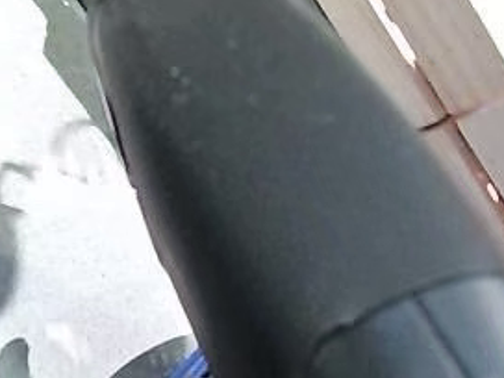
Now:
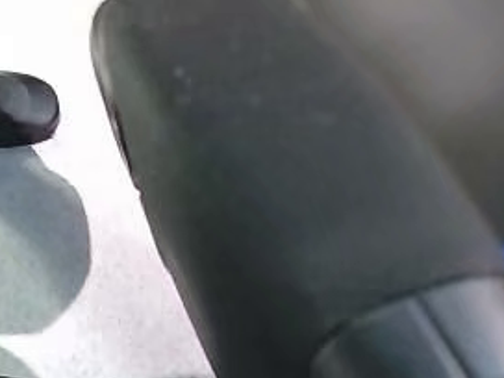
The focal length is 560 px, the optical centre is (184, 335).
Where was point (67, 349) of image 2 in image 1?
out of view
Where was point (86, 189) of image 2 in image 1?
out of view
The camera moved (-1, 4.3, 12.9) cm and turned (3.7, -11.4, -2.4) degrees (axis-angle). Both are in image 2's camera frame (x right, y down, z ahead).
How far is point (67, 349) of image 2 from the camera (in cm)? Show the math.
Same point in image 1: out of view, so can't triangulate
Depth ≈ 47.9 cm
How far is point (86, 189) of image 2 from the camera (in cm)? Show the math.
Same point in image 1: out of view, so can't triangulate
Depth ≈ 50.8 cm
